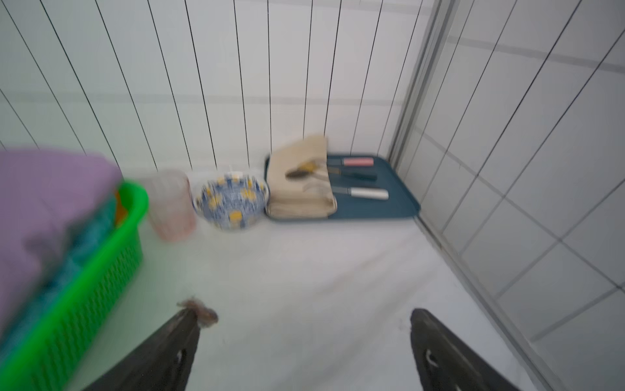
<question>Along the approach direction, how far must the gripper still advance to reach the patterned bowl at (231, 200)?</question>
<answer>290 mm</answer>
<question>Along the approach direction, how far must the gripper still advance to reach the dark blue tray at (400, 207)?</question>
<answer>336 mm</answer>
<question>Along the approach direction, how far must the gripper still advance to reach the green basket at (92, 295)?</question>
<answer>91 mm</answer>
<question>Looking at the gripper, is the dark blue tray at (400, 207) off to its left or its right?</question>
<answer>right</answer>
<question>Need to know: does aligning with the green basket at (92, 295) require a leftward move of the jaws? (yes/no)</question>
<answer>yes</answer>
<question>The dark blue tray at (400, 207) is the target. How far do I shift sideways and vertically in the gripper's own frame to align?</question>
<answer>192 mm to the right, 134 mm down</answer>
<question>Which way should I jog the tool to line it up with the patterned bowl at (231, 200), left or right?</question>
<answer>left</answer>
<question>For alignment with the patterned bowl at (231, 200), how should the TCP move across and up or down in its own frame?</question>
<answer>140 mm to the left, 97 mm down</answer>
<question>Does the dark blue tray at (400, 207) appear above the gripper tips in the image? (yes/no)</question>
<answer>yes</answer>
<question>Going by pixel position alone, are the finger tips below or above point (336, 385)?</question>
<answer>above</answer>
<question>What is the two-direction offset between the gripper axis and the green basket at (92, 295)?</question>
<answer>218 mm to the left, 94 mm down</answer>
